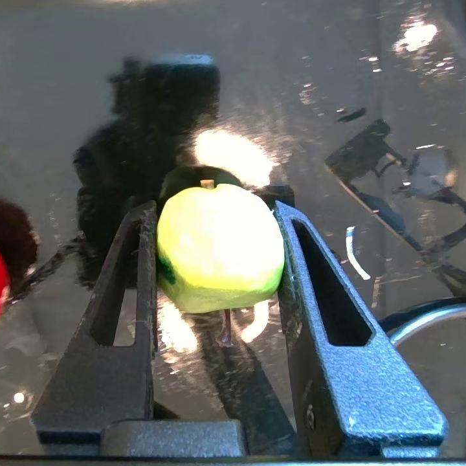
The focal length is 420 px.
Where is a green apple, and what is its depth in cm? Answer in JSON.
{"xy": [220, 246], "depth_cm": 9.3}
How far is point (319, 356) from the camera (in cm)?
7.5
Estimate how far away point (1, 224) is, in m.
0.12
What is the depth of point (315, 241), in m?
0.10
